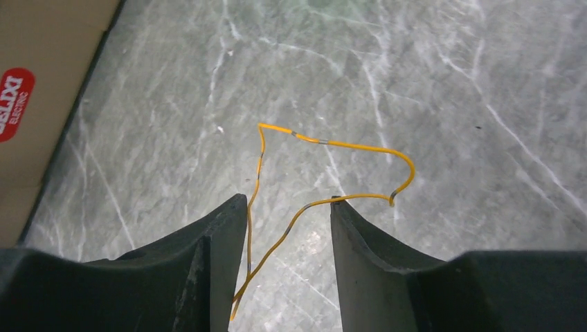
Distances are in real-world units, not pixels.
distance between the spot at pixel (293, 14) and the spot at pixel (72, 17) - 216 mm
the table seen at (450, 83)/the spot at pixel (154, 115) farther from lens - The spot at pixel (154, 115)
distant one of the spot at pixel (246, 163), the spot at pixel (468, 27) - The spot at pixel (246, 163)
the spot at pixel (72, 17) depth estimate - 286 mm
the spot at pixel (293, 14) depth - 261 mm
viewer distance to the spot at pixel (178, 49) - 301 mm
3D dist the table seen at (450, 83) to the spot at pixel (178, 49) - 253 mm
